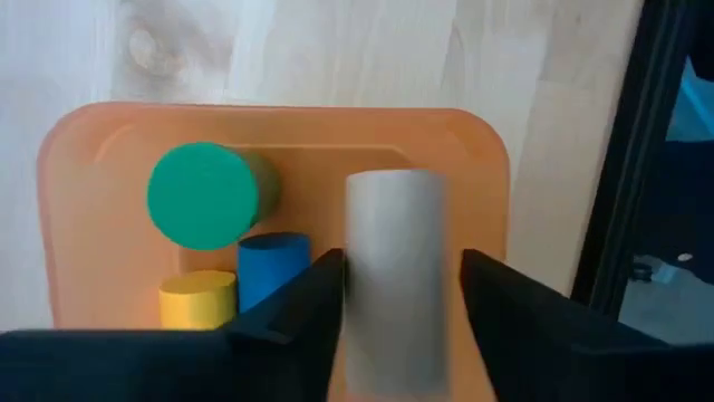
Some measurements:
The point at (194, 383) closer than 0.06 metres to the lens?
yes

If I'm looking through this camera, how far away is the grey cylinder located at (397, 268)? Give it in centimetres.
approx. 9.5 centimetres

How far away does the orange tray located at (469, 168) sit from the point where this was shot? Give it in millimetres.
approx. 176 millimetres

